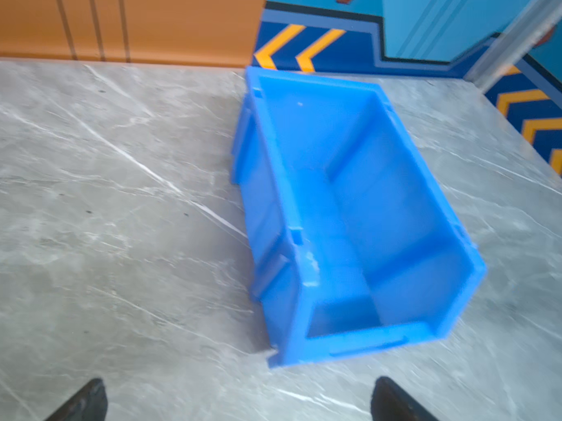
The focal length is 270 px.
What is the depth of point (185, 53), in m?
0.448
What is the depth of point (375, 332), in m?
0.219
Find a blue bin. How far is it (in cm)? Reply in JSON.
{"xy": [369, 268], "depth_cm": 30.3}
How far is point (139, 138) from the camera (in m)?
0.339
